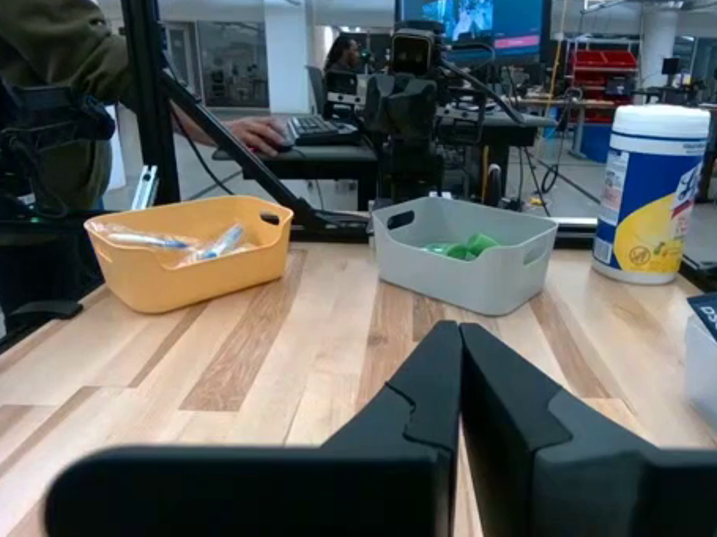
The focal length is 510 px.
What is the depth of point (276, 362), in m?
0.447
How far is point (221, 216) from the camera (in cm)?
67.2
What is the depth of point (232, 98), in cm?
490.3
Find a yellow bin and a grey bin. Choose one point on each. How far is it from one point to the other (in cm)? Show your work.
Yellow bin: at (155, 285), depth: about 50.8 cm
Grey bin: at (489, 284), depth: about 53.3 cm
Gap across the image: about 33.8 cm
Depth gap = 53.3 - 50.8 = 2.5 cm
Total distance = sqrt(gap across the image^2 + depth gap^2) = sqrt(33.8^2 + 2.5^2) = 33.9 cm
